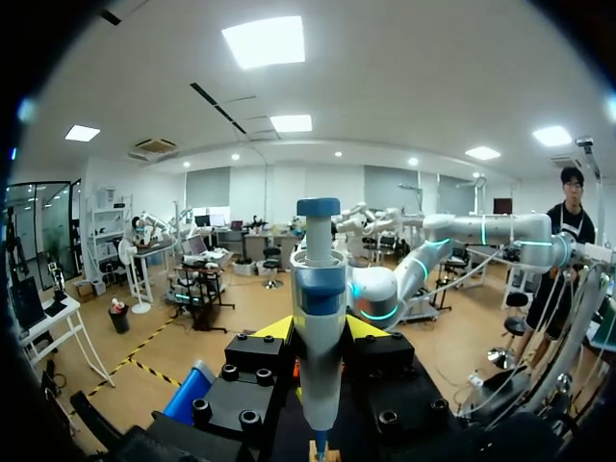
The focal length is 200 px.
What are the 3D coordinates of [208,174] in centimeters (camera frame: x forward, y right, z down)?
(511.6, -318.7, -192.4)

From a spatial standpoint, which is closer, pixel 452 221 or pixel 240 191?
pixel 452 221

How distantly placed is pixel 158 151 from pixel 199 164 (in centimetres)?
148.9

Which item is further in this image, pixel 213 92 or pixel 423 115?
pixel 423 115

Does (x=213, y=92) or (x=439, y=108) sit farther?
(x=439, y=108)

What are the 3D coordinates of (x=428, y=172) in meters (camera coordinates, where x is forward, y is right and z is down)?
(5.244, 3.316, -2.038)

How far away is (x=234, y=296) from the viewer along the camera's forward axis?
9.079 feet

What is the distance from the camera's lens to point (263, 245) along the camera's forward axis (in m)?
3.961

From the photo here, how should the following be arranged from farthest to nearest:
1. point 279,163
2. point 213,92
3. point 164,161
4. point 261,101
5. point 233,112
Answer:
point 279,163 → point 164,161 → point 233,112 → point 261,101 → point 213,92

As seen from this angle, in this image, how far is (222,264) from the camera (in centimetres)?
191.6

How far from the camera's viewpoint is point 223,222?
5256mm

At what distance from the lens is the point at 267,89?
68.72 inches

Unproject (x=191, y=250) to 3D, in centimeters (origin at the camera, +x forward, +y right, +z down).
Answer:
(191.2, -137.6, 10.8)

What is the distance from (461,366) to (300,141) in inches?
160.58

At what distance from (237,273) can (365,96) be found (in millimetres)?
3684

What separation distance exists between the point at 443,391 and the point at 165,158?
575.0 centimetres

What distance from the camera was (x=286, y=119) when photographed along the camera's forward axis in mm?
2540

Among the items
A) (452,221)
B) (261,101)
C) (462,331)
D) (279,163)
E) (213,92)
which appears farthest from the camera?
(279,163)

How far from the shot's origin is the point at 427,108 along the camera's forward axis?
1905 mm

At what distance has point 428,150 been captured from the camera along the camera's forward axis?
352.5 cm

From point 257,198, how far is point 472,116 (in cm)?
508.7

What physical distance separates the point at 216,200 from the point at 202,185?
0.687m

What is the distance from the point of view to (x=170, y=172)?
14.785 feet
